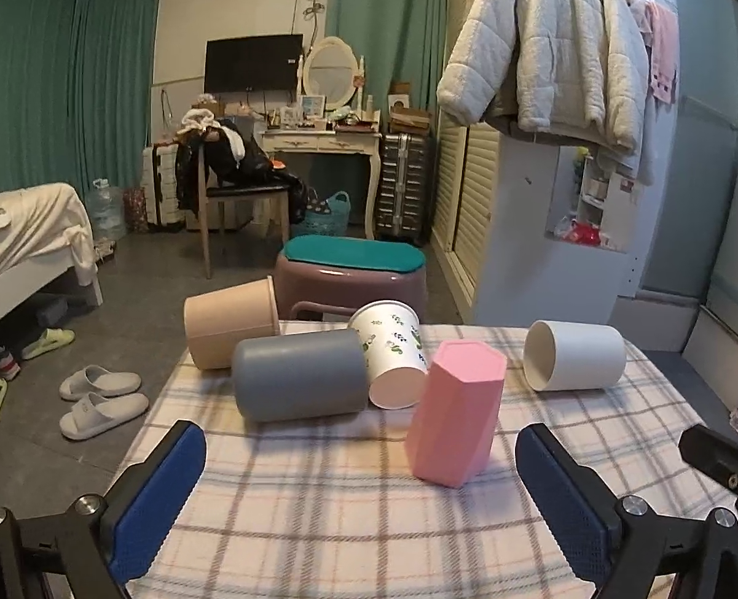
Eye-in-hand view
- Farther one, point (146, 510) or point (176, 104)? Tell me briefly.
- My answer is point (176, 104).
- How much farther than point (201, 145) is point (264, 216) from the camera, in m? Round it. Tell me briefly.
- About 1.2 m further away.
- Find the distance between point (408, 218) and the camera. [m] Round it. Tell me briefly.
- Approximately 2.4 m.
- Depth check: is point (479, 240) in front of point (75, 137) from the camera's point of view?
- yes
